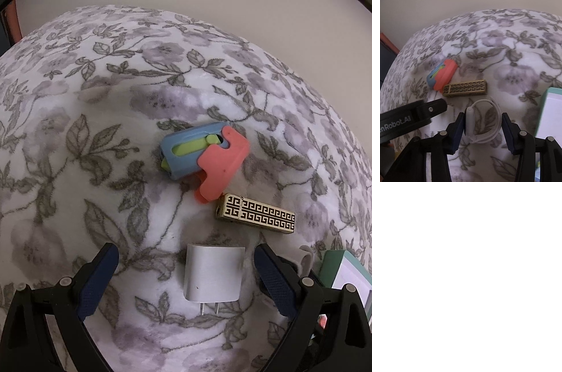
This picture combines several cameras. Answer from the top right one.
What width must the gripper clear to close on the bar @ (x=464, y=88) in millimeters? 23
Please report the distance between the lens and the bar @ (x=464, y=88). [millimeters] 154
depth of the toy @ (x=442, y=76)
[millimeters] 174
